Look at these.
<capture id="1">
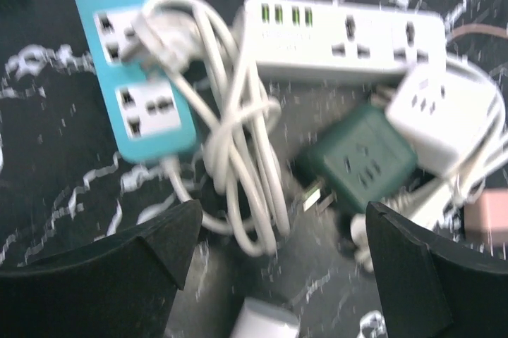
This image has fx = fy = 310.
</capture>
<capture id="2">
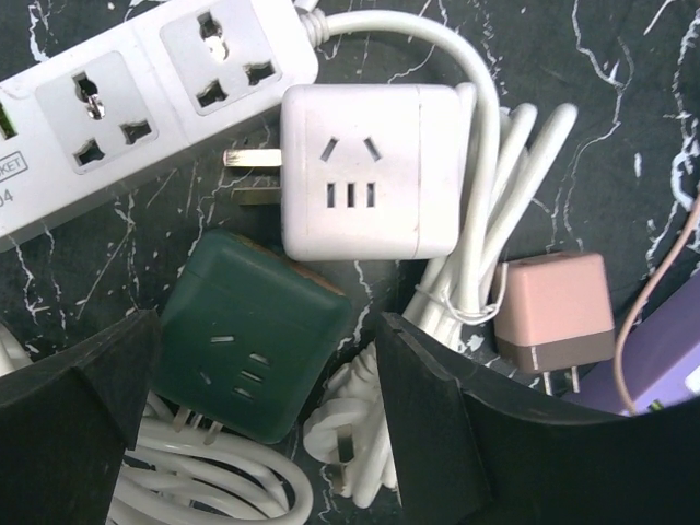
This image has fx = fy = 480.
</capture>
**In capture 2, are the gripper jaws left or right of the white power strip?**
Right.

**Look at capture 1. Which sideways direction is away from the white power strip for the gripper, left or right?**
Left.

